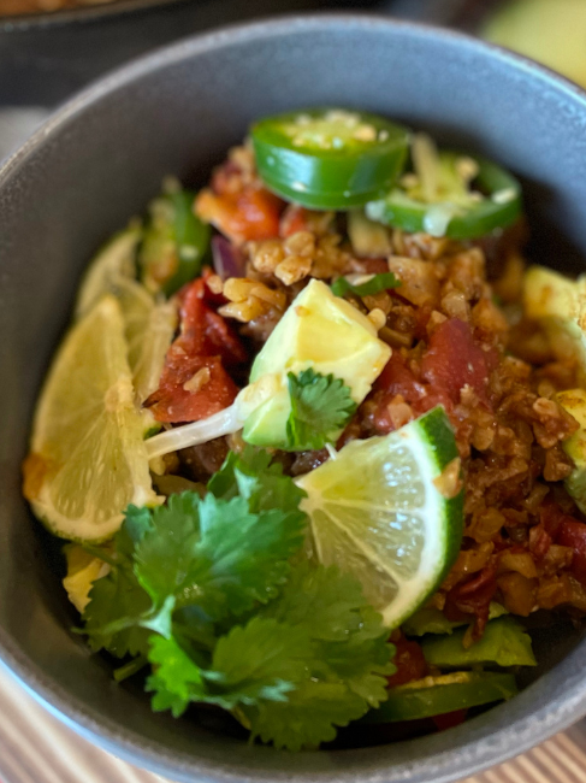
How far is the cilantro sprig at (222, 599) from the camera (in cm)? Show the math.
Edges: (164, 503), (317, 746)
Actual span: about 4.3 cm
Span in the image = sqrt((317 - 164)^2 + (746 - 503)^2) = 287 px
Focal length: about 1100 px
Depth = focal length * actual span / span in the image = 1100 * 4.3 / 287 = 16.5 cm
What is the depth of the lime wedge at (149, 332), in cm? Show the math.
Edges: (119, 275), (145, 401)
Actual span: about 2.4 cm
Span in the image = sqrt((145 - 119)^2 + (401 - 275)^2) = 129 px
Depth = focal length * actual span / span in the image = 1100 * 2.4 / 129 = 20.5 cm
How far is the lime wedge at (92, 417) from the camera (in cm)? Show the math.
Edges: (72, 327), (114, 532)
Actual span: about 3.7 cm
Span in the image = sqrt((114 - 72)^2 + (532 - 327)^2) = 209 px
Depth = focal length * actual span / span in the image = 1100 * 3.7 / 209 = 19.5 cm
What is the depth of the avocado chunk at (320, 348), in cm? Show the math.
Edges: (348, 302), (250, 443)
Actual span: about 2.7 cm
Span in the image = sqrt((348 - 250)^2 + (443 - 302)^2) = 172 px
Depth = focal length * actual span / span in the image = 1100 * 2.7 / 172 = 17.3 cm
